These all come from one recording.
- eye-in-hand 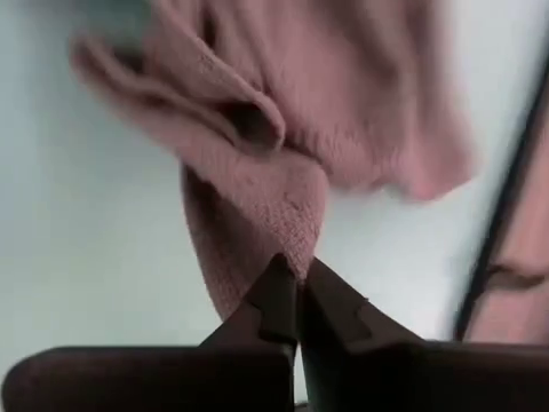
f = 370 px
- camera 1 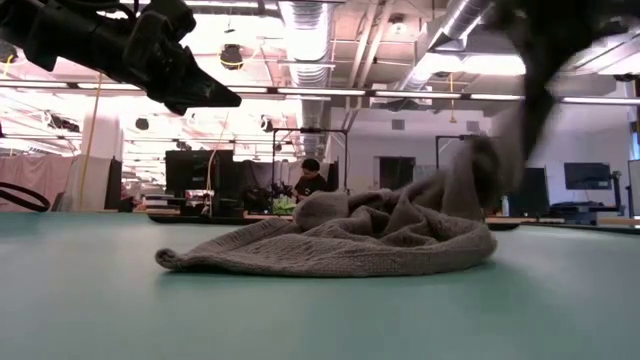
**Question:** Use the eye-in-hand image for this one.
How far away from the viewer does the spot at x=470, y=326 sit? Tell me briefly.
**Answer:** It's roughly 0.462m from the lens.

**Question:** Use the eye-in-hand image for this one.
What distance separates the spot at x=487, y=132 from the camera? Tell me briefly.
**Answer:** Around 0.405m.

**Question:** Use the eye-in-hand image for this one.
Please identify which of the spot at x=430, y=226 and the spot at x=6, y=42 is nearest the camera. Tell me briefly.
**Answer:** The spot at x=6, y=42 is the nearer one.

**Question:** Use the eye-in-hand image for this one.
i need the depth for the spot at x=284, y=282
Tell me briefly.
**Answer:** The camera is 0.083m from the spot at x=284, y=282.

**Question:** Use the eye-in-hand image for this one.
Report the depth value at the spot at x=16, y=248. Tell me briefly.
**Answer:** The depth is 0.182m.

